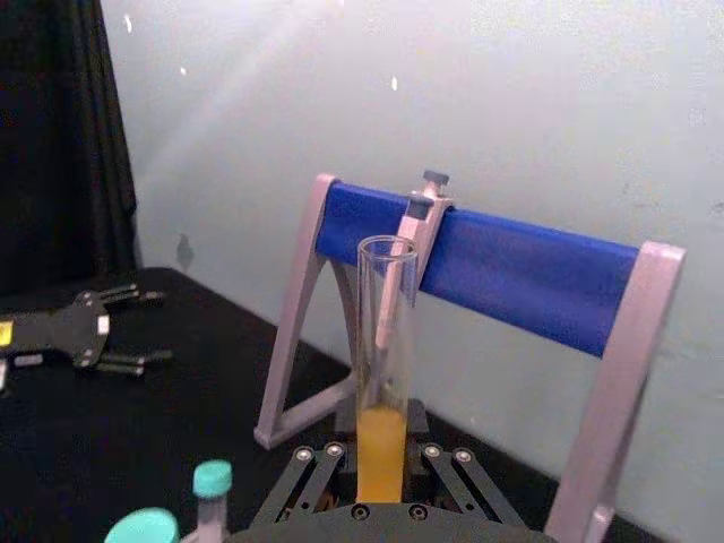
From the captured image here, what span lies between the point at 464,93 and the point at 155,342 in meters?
0.514

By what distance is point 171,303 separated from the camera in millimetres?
743

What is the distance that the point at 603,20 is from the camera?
1.079 feet

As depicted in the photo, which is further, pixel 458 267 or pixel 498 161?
pixel 498 161

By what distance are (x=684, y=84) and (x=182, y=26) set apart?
0.679 meters

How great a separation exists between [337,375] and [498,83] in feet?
1.276

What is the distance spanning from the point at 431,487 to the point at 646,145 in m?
0.318

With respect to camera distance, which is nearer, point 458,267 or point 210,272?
point 458,267

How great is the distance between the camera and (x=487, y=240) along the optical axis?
0.311 metres

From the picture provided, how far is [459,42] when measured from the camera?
0.405 metres

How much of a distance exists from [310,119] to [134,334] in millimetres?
396

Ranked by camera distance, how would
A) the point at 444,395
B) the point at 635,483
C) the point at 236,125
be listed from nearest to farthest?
the point at 635,483 < the point at 444,395 < the point at 236,125

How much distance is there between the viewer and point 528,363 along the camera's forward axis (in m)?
0.432

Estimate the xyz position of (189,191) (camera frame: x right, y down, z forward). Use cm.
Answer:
(-30.1, -14.3, 79.0)

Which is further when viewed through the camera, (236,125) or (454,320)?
(236,125)

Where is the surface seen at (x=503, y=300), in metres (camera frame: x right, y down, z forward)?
(0.098, 0.019, 0.301)

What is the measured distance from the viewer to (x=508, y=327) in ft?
1.435

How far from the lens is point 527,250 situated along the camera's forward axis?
29.2cm

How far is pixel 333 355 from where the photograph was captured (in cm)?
62.5

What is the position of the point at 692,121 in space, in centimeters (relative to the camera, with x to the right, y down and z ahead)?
(23.3, -10.5, 30.8)

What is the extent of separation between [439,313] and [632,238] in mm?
203

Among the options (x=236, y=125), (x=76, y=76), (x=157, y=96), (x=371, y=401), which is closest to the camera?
(x=371, y=401)

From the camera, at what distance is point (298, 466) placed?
0.418 ft
